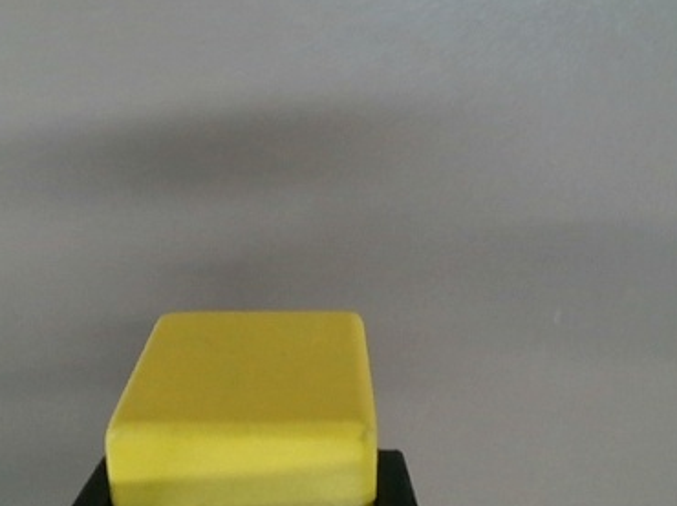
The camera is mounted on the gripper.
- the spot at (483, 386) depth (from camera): 30.0 cm
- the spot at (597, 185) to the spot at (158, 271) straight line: 17.7 cm
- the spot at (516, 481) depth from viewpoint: 31.3 cm
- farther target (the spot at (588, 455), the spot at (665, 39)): the spot at (588, 455)
